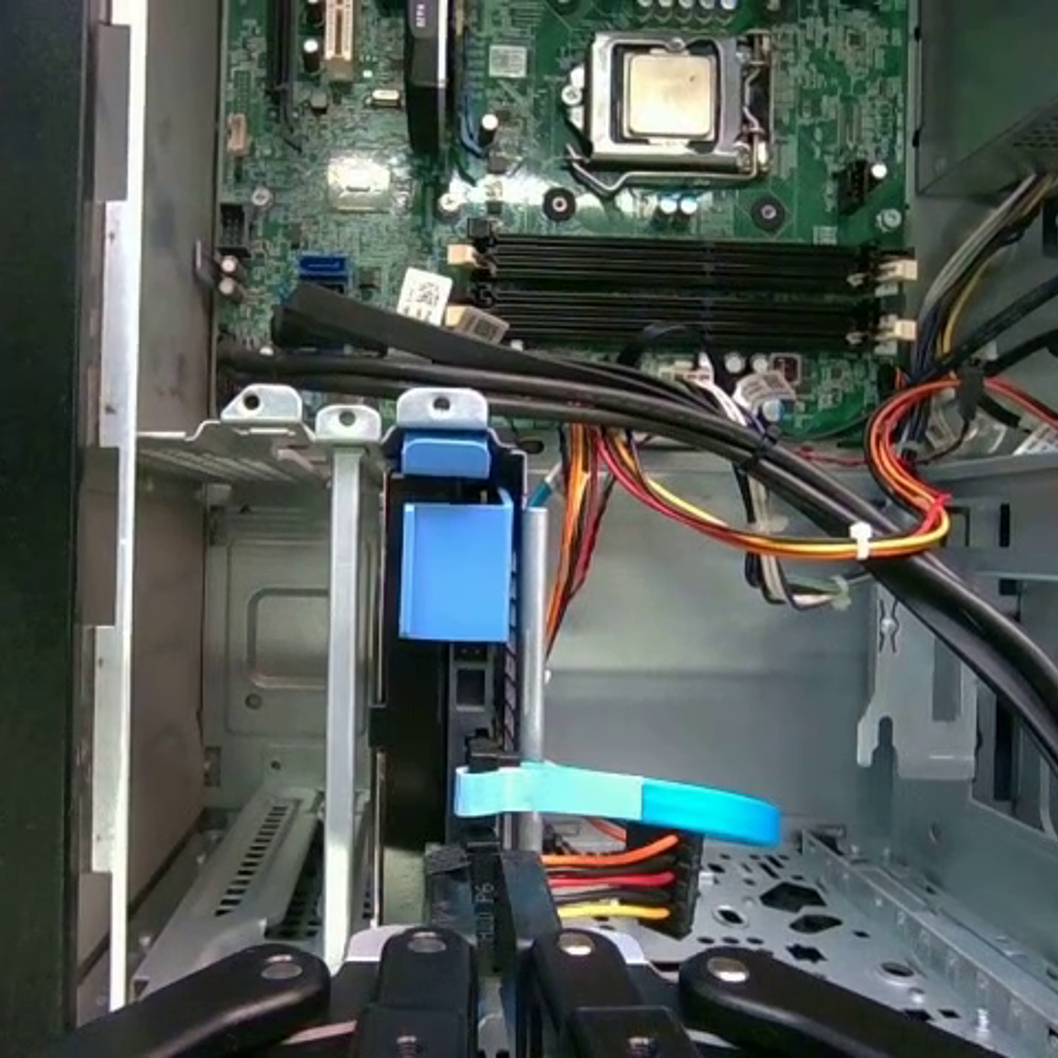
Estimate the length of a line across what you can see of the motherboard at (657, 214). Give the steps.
True size ≈ 24.2 cm
Endpoints: (220, 206), (905, 219)
Size in the image = √((905 - 220)² + (219 - 206)²) = 685 px
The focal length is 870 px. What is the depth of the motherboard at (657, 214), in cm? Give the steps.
Depth = focal length × true size / size in the image = 870 × 24.2 / 685 = 30.7 cm
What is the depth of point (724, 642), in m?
0.325
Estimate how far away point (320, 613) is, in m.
0.319
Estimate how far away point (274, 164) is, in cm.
30.5
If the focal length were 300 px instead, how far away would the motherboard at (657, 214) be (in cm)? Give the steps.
Depth = focal length × true size / size in the image = 300 × 24.2 / 685 = 10.6 cm
